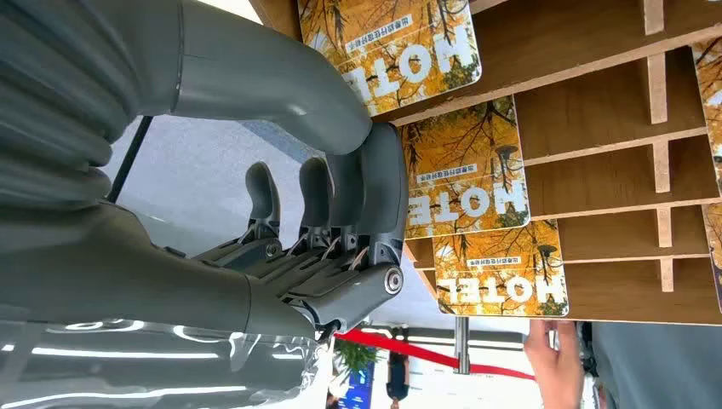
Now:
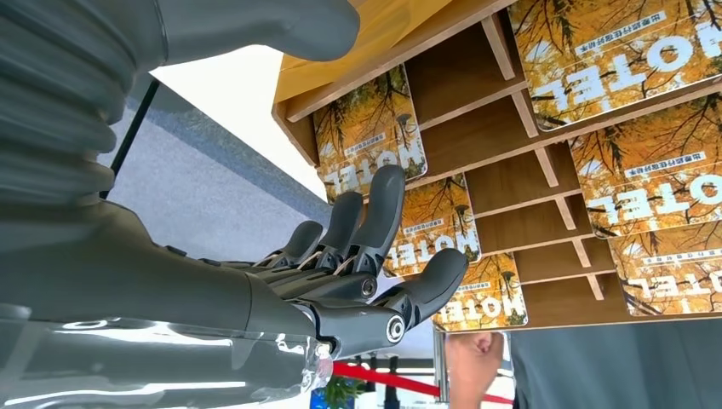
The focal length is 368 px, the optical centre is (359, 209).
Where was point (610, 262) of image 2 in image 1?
[700, 244]
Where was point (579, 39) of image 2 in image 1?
out of view
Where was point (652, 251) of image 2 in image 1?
out of view
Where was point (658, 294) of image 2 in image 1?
out of view
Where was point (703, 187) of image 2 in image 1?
out of view
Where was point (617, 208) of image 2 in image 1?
out of view
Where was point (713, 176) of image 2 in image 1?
out of view
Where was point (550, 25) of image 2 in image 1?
out of view
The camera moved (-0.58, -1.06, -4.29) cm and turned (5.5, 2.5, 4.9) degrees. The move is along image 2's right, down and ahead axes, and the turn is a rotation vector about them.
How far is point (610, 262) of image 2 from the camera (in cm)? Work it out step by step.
In image 1: (700, 244)
Lens distortion: small
With the camera's turn undone = (700, 244) rotated by (-5.5, -2.5, -4.9) degrees = (678, 250)
Parallax in x = 678 - 610 = 68 px
Pixels from centre = 678 - 359 = 319 px
Depth = (focal length × move right - pixels from centre × move ahead) / parallax = (368 × (-0.58) - 319 × (-4.29)) / 68 = (-213.44 - (-1368.51)) / 68 = 1155.07 / 68 = 17.0 cm
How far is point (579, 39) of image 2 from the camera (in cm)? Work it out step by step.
In image 1: out of view, so can't triangulate
Estimated depth ≈ 11.4 cm
